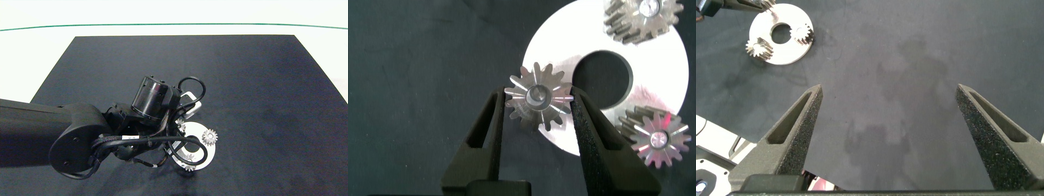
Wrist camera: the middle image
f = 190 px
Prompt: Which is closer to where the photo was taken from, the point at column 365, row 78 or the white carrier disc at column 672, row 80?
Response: white carrier disc at column 672, row 80

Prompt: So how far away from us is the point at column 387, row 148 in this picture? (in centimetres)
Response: 18.7

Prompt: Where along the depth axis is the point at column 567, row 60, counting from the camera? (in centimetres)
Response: 16.0

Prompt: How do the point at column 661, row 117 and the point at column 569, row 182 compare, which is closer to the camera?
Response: point at column 661, row 117

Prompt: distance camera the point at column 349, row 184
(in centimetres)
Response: 19.5

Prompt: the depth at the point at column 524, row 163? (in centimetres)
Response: 18.1

